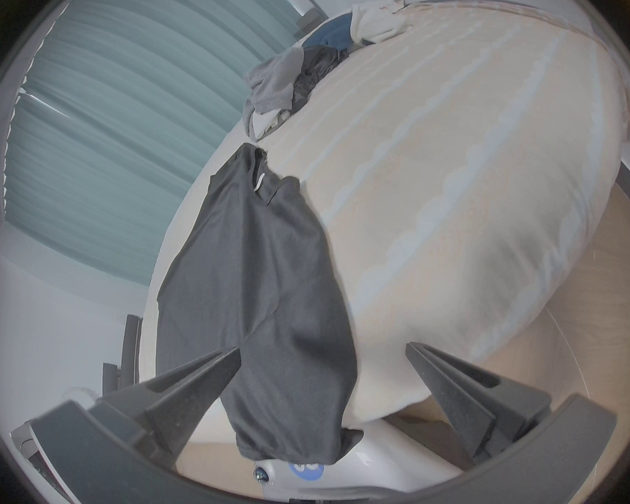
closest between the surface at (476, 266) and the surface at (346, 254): the surface at (476, 266)
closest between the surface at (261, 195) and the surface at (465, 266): the surface at (465, 266)
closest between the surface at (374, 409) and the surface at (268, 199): the surface at (374, 409)
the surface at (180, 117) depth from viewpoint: 1035 mm
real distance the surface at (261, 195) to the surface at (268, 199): 25 mm
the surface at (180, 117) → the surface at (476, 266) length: 1840 mm
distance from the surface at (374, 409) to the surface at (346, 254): 109 mm
